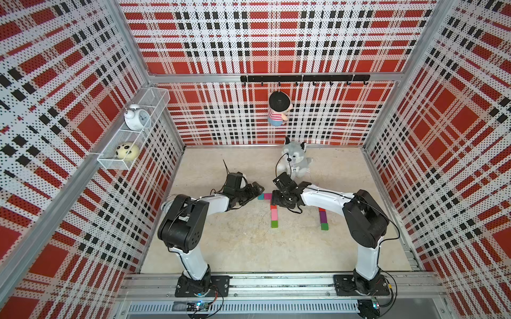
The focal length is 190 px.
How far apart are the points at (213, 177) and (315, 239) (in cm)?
62.6
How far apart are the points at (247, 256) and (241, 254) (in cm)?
2.8
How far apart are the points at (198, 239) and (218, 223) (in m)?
0.410
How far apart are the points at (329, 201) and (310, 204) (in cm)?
9.3
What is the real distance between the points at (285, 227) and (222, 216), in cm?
30.9
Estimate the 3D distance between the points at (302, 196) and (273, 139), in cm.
67.4
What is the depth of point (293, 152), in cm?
94.2
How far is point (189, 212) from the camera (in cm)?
54.8
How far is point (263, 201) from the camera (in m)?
0.995
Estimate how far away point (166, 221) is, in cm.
50.2
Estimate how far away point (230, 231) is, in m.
0.896
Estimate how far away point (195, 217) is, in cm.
50.2
